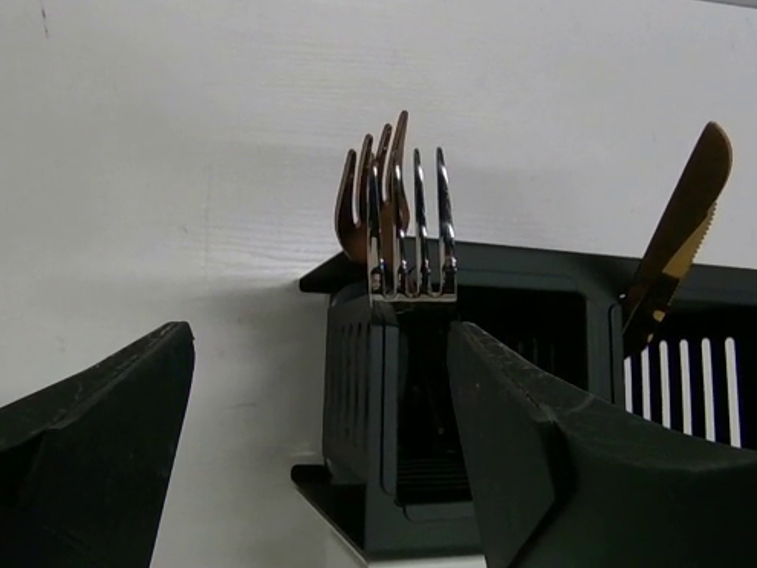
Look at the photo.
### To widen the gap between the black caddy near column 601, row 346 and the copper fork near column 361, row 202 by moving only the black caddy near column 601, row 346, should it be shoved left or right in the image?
right

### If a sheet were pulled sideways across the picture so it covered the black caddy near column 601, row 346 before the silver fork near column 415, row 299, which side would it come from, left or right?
right

